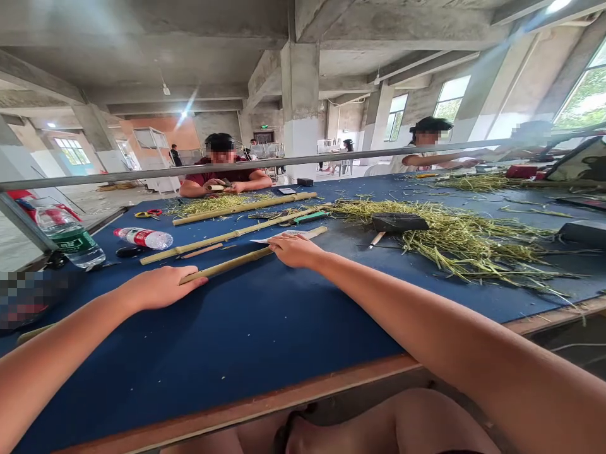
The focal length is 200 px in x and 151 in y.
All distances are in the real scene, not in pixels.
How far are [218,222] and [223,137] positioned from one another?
0.850 meters

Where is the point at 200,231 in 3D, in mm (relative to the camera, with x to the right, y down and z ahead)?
(-338, 22, 607)

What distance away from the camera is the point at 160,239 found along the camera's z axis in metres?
0.476

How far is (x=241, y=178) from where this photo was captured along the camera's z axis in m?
1.358

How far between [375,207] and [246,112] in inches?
339.72

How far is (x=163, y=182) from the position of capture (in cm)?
449.2

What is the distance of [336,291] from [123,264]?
1.664 feet

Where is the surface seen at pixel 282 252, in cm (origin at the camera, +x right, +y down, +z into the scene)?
(-4.3, 6.9, 41.1)

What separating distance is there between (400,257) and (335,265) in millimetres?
210

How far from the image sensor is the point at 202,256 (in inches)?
18.30

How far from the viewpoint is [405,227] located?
0.599 meters

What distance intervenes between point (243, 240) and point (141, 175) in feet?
1.445

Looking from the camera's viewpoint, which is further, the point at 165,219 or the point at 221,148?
the point at 221,148

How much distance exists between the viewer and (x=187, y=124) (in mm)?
6617

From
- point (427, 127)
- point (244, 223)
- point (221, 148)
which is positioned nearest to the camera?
point (244, 223)

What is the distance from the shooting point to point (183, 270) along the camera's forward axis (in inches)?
13.19

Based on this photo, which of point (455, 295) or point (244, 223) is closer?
point (455, 295)

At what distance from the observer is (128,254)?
45.2 centimetres

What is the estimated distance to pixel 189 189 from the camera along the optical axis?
1043mm

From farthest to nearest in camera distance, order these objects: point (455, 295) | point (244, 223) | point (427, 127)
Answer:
point (427, 127), point (244, 223), point (455, 295)

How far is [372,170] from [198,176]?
5.352 ft

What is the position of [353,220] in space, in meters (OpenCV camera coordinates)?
(0.160, -0.030, 0.702)
